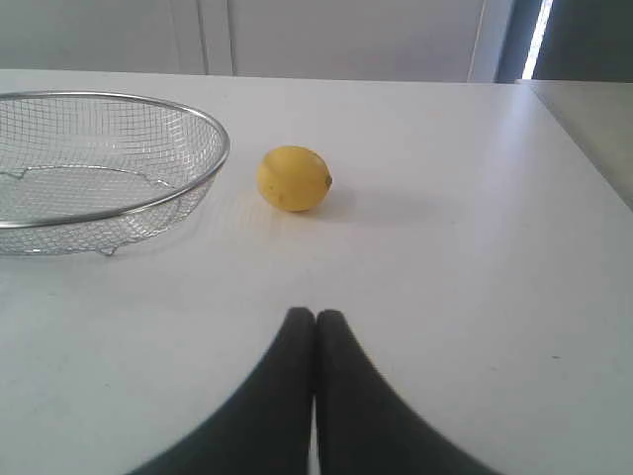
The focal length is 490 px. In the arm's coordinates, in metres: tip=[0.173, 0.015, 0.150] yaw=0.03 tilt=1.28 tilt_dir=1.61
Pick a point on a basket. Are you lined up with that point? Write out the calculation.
Basket: pixel (102, 168)
Going straight down, the gripper lands: below the picture
Gap right in the picture ≈ -0.212 m
Gap up in the picture ≈ 0.343 m
Picture right, in the arm's axes = (cos(yaw), sin(yaw)) = (cos(0.03), sin(0.03)) = (1.000, 0.030)
Picture up, in the arm's axes = (-sin(yaw), cos(yaw)) = (-0.030, 1.000)
Move = gap right × picture right + gap up × picture up = -0.212 × (1.000, 0.030) + 0.343 × (-0.030, 1.000) = (-0.222, 0.337) m
Target = tip + move = (0.173, 0.015) + (-0.222, 0.337) = (-0.049, 0.352) m
Length of the move = √((-0.222)² + 0.337²) = 0.404 m
Lined up (within 0.02 m)? 0.404 ≥ 0.02, so no
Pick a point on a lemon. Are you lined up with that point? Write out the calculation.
Lemon: pixel (293, 175)
Going straight down, the gripper lands: below the picture
Gap right in the picture ≈ -0.020 m
Gap up in the picture ≈ 0.278 m
Picture right, in the arm's axes = (cos(yaw), sin(yaw)) = (cos(0.03), sin(0.03)) = (1.000, 0.030)
Picture up, in the arm's axes = (-sin(yaw), cos(yaw)) = (-0.030, 1.000)
Move = gap right × picture right + gap up × picture up = -0.020 × (1.000, 0.030) + 0.278 × (-0.030, 1.000) = (-0.028, 0.277) m
Target = tip + move = (0.173, 0.015) + (-0.028, 0.277) = (0.145, 0.292) m
Length of the move = √((-0.028)² + 0.277²) = 0.278 m
Lined up (within 0.02 m)? 0.278 ≥ 0.02, so no
